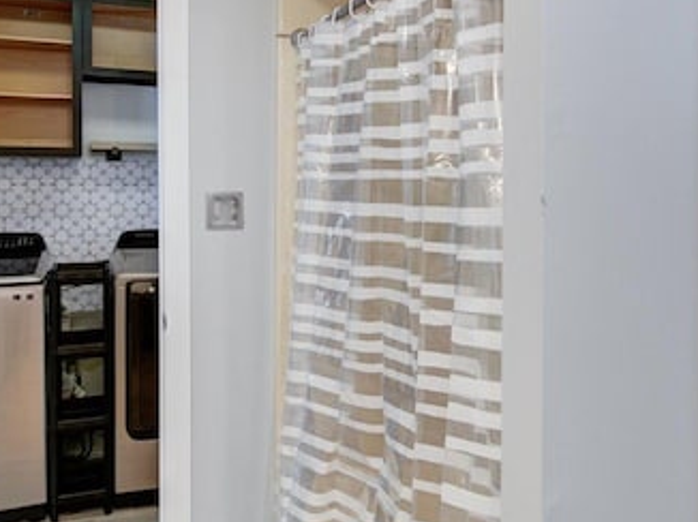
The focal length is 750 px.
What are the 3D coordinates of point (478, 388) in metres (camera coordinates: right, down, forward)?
(0.23, 0.23, 1.34)

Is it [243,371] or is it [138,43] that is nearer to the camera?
[243,371]

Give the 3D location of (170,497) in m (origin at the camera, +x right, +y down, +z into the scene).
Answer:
(-0.57, 0.76, 2.58)

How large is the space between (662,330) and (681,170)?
0.79 feet

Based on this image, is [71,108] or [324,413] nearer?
[324,413]

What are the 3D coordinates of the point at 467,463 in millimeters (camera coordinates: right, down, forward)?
(218, 361, 1361)

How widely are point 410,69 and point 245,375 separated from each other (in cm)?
132

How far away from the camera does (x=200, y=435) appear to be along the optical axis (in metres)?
2.58

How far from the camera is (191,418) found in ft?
8.42

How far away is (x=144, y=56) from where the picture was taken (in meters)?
3.92

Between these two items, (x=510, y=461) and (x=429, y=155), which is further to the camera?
(x=429, y=155)

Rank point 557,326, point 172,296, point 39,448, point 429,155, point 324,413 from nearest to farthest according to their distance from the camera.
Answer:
point 557,326 < point 429,155 < point 324,413 < point 172,296 < point 39,448

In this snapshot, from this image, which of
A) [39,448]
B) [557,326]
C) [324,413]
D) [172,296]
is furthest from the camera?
[39,448]

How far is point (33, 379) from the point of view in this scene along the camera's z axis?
343 centimetres

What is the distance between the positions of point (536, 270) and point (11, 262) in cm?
322

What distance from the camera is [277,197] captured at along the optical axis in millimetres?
2585

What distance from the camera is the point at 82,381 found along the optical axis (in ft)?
12.1

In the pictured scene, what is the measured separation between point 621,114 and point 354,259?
3.30ft

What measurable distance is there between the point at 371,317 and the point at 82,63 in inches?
101

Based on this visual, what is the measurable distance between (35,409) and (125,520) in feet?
2.04

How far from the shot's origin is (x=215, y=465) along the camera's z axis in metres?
2.61

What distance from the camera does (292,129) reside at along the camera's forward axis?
100 inches

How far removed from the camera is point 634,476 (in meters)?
1.07
